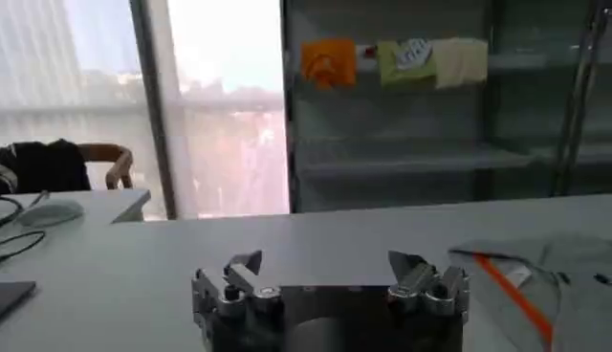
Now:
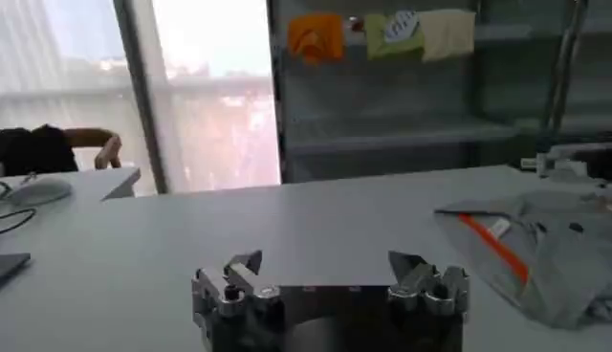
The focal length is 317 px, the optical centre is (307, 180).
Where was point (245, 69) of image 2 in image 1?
[257, 84]
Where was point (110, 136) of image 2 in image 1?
[122, 152]
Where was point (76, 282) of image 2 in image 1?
[80, 317]
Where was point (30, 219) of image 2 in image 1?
[39, 242]
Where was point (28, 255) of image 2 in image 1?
[33, 284]
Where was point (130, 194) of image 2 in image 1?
[139, 218]
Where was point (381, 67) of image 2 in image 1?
[393, 91]
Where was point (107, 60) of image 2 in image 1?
[124, 74]
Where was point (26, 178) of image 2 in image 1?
[38, 196]
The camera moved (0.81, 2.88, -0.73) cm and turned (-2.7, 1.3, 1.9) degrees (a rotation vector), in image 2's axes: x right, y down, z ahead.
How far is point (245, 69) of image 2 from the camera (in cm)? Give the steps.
Match in image 1: (257, 84)
Lens distortion: small
With the camera's turn undone = (257, 84) rotated by (2.7, -1.3, -1.9) degrees = (245, 69)
Parallax in x = 245 − 245 = 0 px, too small to triangulate
Depth by eye ≈ 160.4 cm
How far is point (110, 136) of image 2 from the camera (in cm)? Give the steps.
Match in image 1: (122, 152)
Lens distortion: small
With the camera's turn undone = (122, 152) rotated by (2.7, -1.3, -1.9) degrees = (110, 143)
Parallax in y = 143 − 136 = 7 px, too small to triangulate
Depth by eye ≈ 147.6 cm
